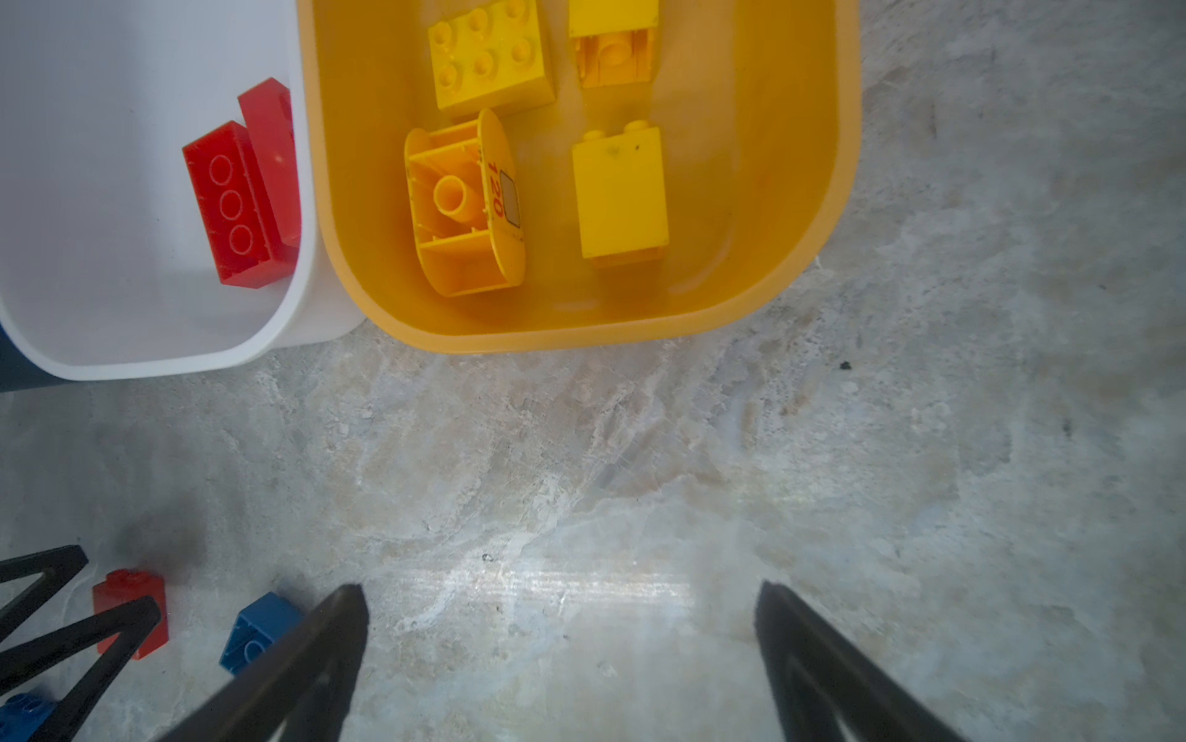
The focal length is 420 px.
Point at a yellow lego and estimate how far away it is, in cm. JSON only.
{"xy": [492, 70], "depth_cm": 16.5}
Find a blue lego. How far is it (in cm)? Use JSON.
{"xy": [269, 616], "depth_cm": 21.6}
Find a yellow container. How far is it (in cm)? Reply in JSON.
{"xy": [751, 99], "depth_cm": 16.4}
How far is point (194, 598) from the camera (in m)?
0.246
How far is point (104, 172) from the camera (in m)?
0.210
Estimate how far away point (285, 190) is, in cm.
17.9
